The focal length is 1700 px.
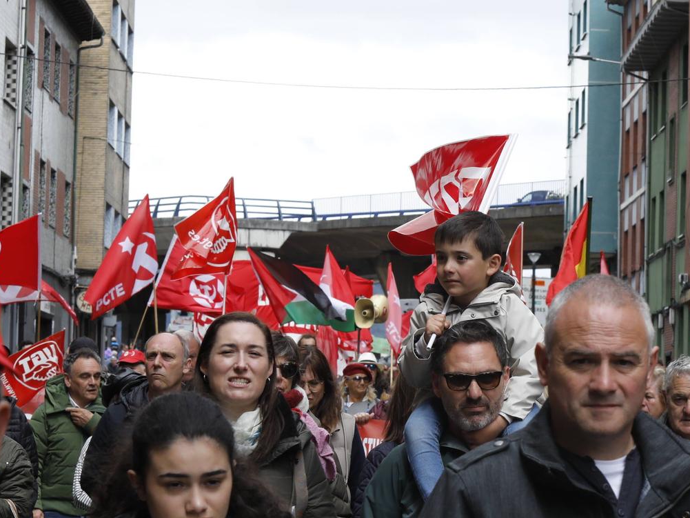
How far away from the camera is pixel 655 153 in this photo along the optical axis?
50.0m

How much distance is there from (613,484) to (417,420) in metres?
1.82

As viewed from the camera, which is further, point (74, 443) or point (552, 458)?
point (74, 443)

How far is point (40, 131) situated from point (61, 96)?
4.28m

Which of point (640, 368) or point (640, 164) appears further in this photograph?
point (640, 164)

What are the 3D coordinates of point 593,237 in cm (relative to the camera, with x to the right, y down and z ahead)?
(920, -80, 6282)

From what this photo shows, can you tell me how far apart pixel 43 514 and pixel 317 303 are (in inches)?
408

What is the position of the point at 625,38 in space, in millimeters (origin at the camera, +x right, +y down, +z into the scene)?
(9383, -7394, 56690)

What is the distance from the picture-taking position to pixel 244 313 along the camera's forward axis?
671 cm

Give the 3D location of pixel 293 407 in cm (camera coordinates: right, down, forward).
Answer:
(-23, 66, 762)

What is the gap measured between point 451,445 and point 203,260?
12619 mm

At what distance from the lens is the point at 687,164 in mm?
42788

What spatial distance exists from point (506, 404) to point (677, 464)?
227 cm

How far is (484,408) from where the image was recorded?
5600 millimetres

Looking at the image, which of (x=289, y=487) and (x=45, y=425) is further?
(x=45, y=425)

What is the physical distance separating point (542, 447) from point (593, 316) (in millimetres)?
328

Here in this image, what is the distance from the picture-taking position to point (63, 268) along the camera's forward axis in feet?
165

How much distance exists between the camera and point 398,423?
21.4 ft

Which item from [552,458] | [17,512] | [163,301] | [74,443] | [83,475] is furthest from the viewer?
[163,301]

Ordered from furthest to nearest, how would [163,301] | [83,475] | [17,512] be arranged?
[163,301], [17,512], [83,475]

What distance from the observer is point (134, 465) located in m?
4.65

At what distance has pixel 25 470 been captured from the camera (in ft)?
30.1

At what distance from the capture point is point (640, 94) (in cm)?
5381
